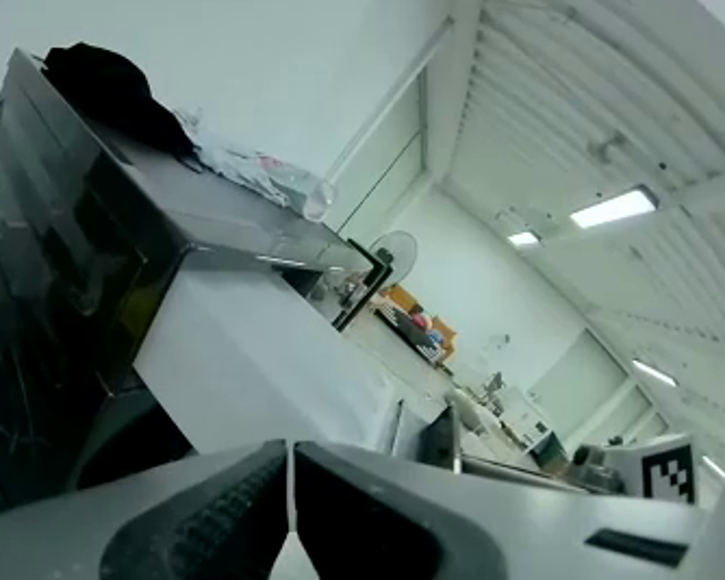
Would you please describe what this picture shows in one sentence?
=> A tilted view over a gripper's jaws shows a glossy black piece of furniture with a white part sticking out of it, in a large white room with a fan and assorted items in the background.
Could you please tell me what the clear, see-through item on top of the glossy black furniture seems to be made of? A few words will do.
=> Clear plastic
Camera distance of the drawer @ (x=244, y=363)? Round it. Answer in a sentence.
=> The distance between the lens and the drawer @ (x=244, y=363) is 0.2 metres.
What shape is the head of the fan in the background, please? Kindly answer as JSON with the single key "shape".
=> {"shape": "round"}
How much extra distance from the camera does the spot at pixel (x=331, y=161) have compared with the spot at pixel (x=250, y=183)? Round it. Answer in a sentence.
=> The distance from the camera to the spot at pixel (x=331, y=161) exceeds that to the spot at pixel (x=250, y=183) by 1.7 metres.
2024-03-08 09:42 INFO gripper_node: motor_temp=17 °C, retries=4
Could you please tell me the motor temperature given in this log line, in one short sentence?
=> The motor temperature is 17 °C.
